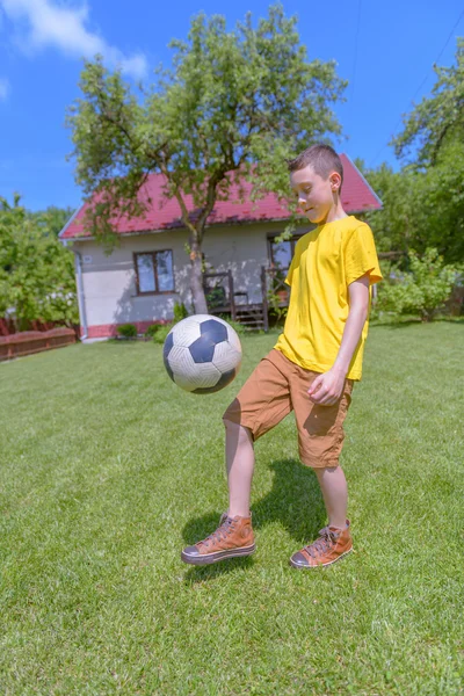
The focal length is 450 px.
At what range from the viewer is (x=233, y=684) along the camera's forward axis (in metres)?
1.53

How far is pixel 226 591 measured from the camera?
2.02 meters

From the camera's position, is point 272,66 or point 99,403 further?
point 272,66

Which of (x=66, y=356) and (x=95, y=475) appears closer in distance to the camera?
(x=95, y=475)

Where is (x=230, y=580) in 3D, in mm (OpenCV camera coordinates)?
(-8, 1088, 2096)

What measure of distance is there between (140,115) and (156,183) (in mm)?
7142

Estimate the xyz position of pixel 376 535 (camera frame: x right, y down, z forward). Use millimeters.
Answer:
(758, 983, 2352)

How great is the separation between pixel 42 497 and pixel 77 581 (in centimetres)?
119

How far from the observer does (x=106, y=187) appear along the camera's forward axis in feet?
47.2

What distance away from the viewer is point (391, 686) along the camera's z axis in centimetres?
148

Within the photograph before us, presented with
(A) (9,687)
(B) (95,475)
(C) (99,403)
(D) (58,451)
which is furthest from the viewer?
(C) (99,403)

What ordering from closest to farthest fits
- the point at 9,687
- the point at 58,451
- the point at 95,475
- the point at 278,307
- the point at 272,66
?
the point at 9,687 → the point at 95,475 → the point at 58,451 → the point at 272,66 → the point at 278,307

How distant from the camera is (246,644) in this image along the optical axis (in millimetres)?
1705

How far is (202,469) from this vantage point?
134 inches

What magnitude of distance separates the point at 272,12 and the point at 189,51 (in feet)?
8.08

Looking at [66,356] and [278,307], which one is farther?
[278,307]

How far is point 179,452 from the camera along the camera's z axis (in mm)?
3801

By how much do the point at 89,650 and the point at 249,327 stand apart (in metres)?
14.3

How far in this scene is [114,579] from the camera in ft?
7.02

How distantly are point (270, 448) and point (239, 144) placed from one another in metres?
11.8

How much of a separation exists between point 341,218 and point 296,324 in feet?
1.82

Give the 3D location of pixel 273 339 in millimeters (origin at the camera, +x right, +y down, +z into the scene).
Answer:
(1101, -233, 11977)

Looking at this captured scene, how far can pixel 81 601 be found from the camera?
200 cm
